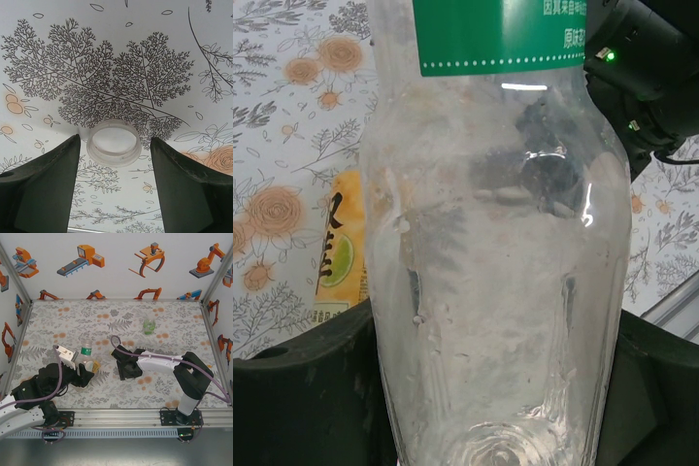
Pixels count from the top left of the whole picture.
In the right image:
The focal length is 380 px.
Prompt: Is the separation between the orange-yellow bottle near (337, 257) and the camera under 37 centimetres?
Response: Yes

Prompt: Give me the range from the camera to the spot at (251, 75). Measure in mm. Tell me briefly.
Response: The depth of the spot at (251, 75) is 358 millimetres.

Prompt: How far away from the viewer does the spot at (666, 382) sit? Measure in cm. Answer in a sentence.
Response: From where the picture was taken, the spot at (666, 382) is about 6.2 centimetres away.

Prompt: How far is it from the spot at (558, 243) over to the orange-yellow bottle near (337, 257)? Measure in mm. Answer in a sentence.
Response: The actual distance between the spot at (558, 243) and the orange-yellow bottle near (337, 257) is close to 224 millimetres.

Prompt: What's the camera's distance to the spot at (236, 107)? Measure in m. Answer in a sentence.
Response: The camera sees the spot at (236, 107) at a depth of 0.347 metres.

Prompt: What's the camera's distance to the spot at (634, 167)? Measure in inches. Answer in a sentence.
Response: From where the picture was taken, the spot at (634, 167) is about 11.8 inches away.

